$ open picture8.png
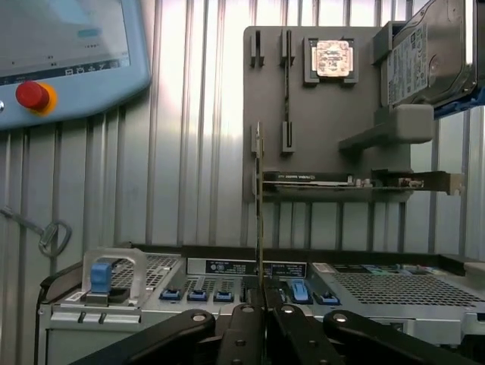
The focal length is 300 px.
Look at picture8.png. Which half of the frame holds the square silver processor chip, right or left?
right
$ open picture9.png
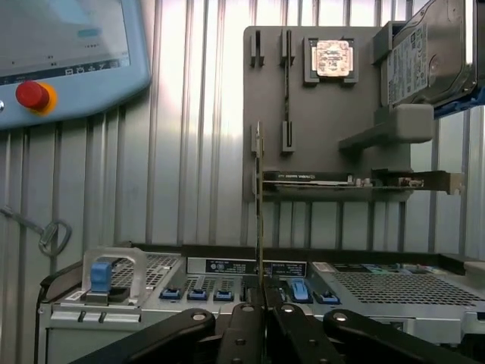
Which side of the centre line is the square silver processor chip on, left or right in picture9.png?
right
